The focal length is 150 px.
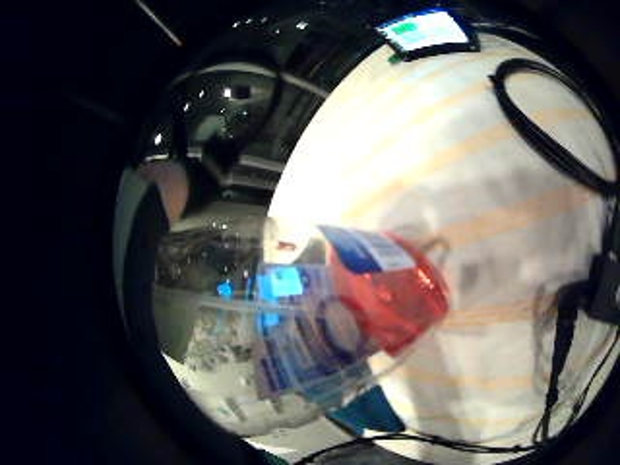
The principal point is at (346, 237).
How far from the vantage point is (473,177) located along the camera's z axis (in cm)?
8.0

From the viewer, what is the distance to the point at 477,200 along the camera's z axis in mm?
79

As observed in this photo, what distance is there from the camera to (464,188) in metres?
0.086

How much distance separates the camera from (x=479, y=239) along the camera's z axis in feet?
0.259
